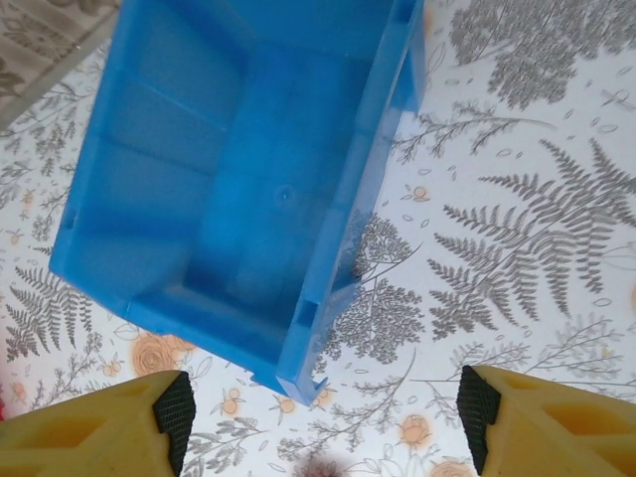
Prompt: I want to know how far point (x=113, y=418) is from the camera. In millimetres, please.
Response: about 67 millimetres

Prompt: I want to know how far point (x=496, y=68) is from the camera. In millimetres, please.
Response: about 255 millimetres

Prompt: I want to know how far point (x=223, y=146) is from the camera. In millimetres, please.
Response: about 303 millimetres

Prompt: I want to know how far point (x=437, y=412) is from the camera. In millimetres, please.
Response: about 259 millimetres

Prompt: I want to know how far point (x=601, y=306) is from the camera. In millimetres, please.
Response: about 235 millimetres

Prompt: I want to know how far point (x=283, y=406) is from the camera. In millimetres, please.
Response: about 289 millimetres

